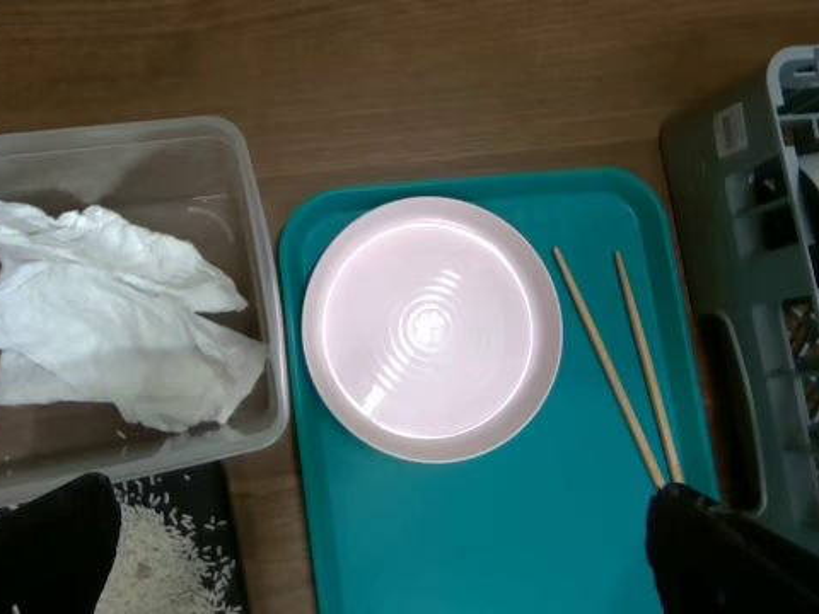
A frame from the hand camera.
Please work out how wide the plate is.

around 18.6 centimetres

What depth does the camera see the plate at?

around 40.4 centimetres

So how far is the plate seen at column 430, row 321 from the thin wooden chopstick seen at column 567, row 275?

around 11.7 centimetres

